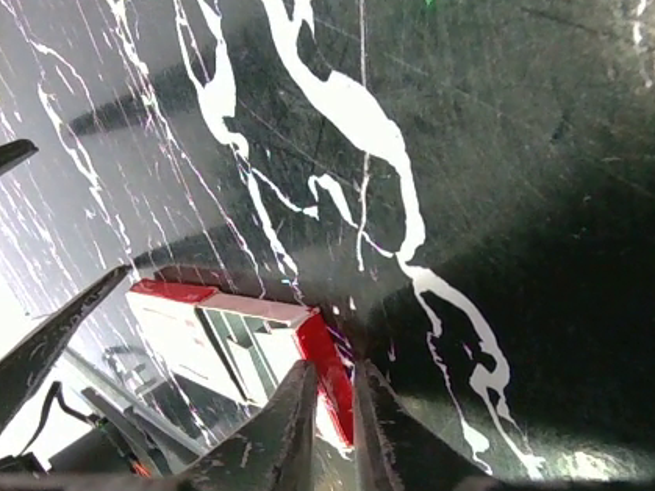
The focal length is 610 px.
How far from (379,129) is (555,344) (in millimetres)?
45

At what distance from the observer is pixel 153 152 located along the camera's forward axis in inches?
7.24

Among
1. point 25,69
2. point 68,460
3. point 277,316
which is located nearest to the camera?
point 277,316

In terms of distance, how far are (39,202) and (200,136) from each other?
233mm

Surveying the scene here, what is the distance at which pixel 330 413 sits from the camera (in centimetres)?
15.9

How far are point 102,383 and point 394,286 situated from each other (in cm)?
49.0

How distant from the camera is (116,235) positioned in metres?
0.26

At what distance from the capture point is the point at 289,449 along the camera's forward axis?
0.305 ft

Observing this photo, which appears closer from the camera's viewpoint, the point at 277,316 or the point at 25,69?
the point at 277,316

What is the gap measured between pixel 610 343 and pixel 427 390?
5.2cm

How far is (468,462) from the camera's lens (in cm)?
8.2

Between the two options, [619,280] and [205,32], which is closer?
[619,280]

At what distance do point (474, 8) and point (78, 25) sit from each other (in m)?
0.14

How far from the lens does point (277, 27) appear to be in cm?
11.2

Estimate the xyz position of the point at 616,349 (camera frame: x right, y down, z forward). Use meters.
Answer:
(0.042, 0.015, 0.087)

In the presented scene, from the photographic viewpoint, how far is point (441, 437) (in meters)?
0.09

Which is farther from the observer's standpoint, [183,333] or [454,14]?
[183,333]

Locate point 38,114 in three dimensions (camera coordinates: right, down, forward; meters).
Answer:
(-0.120, -0.054, 0.262)

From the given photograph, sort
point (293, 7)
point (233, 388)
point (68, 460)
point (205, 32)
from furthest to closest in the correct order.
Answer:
1. point (68, 460)
2. point (233, 388)
3. point (205, 32)
4. point (293, 7)

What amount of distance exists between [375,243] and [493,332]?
2.9 centimetres

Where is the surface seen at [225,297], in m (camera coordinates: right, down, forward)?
(-0.031, 0.016, 0.187)

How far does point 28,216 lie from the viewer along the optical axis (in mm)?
399

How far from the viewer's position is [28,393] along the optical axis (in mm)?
224
